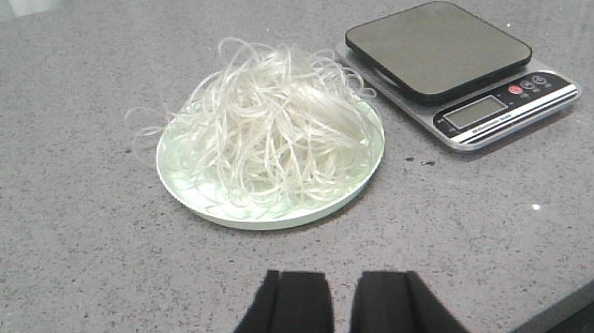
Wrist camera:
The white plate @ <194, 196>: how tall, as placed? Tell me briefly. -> Its top is 2.2cm up.
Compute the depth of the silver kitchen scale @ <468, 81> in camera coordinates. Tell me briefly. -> The silver kitchen scale @ <468, 81> sits about 45.5cm away.
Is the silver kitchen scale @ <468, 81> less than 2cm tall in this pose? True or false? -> false
